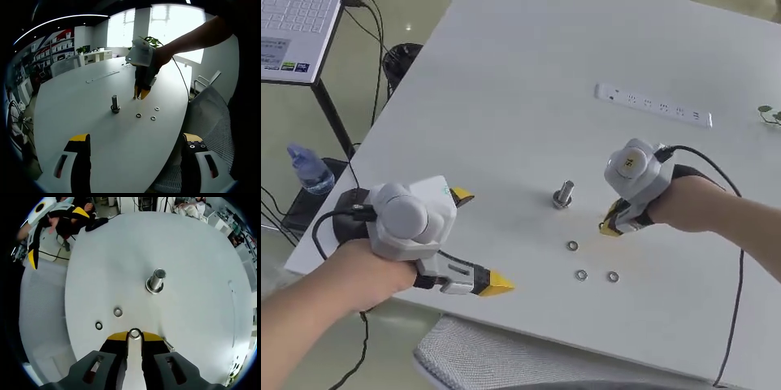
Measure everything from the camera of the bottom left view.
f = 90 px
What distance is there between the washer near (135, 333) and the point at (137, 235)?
26.4 centimeters
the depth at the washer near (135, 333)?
11.9 centimeters
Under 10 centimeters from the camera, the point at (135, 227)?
nope
